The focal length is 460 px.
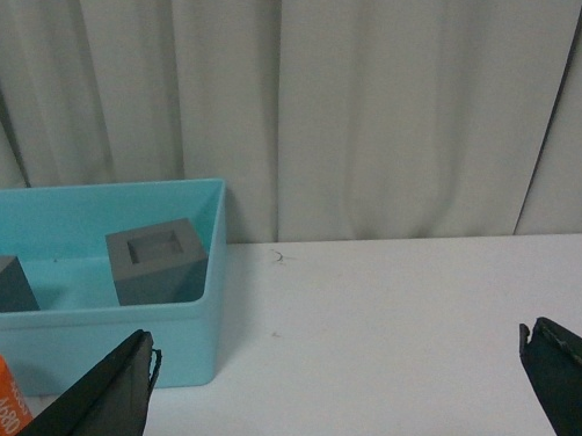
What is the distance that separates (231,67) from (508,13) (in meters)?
0.290

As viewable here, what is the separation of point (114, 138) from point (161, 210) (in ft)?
0.331

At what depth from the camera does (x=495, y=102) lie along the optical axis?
52.7cm

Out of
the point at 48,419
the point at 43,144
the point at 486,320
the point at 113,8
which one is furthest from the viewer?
the point at 43,144

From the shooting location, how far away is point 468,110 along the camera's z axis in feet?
1.762

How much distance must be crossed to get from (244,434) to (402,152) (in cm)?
36.7

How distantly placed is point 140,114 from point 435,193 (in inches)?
14.76

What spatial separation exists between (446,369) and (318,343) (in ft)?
0.410

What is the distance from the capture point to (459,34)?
49.8 cm

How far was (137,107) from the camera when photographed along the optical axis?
518 millimetres

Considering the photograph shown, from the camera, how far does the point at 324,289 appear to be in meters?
0.538

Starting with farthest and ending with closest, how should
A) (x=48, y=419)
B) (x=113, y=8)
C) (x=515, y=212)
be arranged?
(x=515, y=212), (x=113, y=8), (x=48, y=419)

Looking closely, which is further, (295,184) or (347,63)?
(295,184)

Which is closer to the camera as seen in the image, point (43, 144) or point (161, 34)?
point (161, 34)

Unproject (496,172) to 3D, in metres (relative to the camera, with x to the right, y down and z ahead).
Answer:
(0.257, -0.057, 0.580)

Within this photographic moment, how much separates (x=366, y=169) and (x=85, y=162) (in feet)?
1.136

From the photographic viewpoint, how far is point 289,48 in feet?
1.577

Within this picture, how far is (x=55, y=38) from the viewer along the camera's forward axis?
1.579 ft

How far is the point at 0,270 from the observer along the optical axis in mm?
431

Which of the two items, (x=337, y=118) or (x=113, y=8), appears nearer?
(x=113, y=8)

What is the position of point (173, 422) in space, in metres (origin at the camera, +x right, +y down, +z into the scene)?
(-0.100, 0.173, 0.383)

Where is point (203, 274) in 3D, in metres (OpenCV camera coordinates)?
(-0.086, 0.055, 0.451)

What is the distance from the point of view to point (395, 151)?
0.565m
